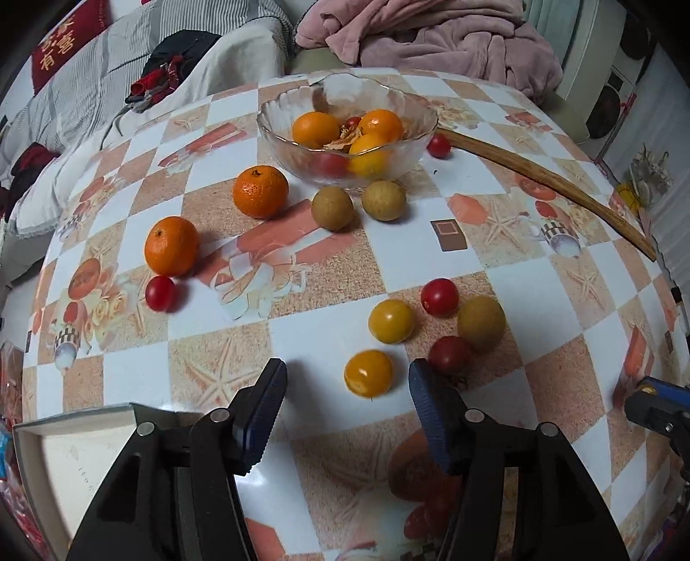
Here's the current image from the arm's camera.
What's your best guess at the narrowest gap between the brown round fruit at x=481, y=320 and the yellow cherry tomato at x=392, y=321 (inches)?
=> 0.9
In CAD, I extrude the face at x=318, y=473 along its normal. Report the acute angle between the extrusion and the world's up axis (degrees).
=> 0
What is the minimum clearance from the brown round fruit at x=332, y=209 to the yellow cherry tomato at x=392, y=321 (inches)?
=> 2.2
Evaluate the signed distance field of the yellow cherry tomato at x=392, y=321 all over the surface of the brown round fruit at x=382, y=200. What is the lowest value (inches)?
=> 2.2
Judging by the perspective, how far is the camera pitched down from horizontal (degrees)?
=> 62
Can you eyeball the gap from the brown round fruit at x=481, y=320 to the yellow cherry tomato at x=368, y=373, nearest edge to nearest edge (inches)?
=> 1.4
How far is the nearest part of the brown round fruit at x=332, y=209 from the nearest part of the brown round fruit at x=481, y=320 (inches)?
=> 3.1
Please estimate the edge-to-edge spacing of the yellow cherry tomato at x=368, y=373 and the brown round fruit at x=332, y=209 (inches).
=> 3.0
